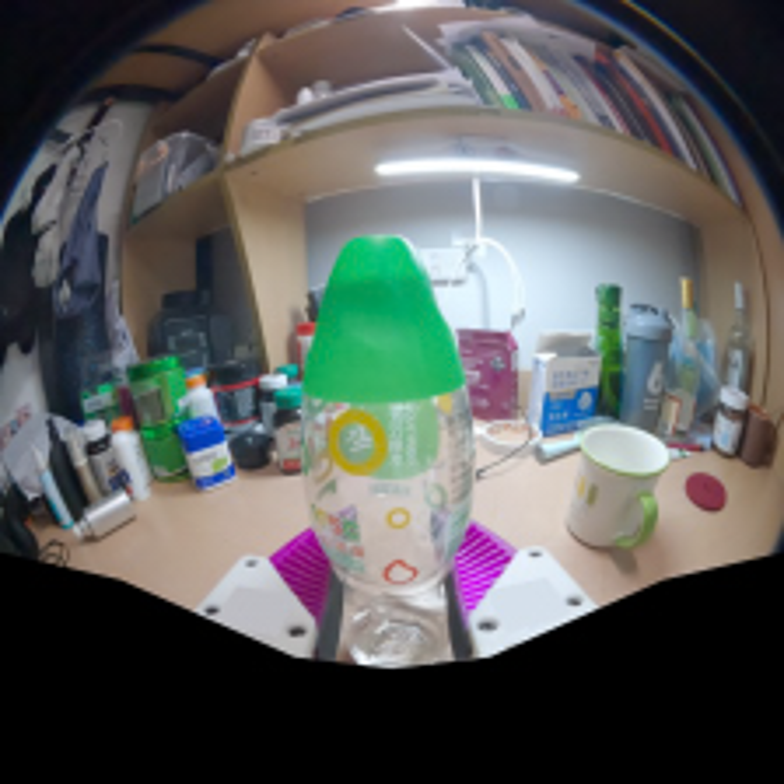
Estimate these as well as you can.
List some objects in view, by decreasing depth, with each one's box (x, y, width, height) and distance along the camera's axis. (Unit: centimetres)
green glass bottle: [595, 284, 28, 132]; 42.7 cm
blue and white box: [528, 332, 74, 106]; 41.4 cm
green plastic container: [140, 420, 49, 63]; 33.2 cm
gray shaker bottle: [620, 304, 52, 130]; 32.7 cm
green plastic container: [126, 357, 60, 70]; 31.0 cm
white mug: [567, 424, 101, 126]; 24.6 cm

